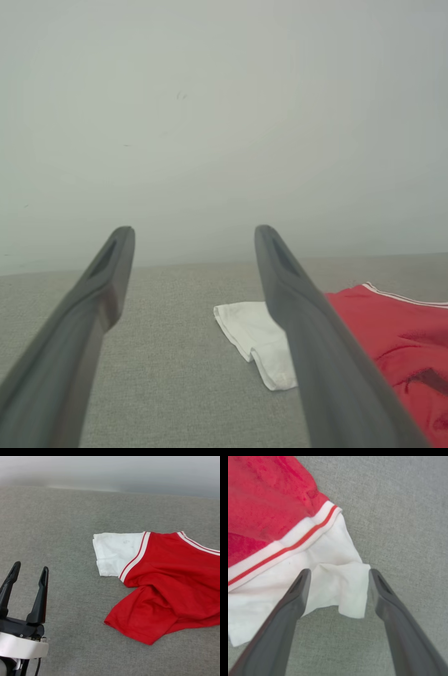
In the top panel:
Prompt: Say how far the pale wall at [208, 125] is from pixel [68, 210]. Use meters.
Response: 0.324

Prompt: Say how far pixel [252, 316] is from pixel [208, 211]. Use meters.
Response: 0.327

Prompt: Say how far pixel [41, 117] is from pixel [236, 247]. Use meters.
Response: 0.461

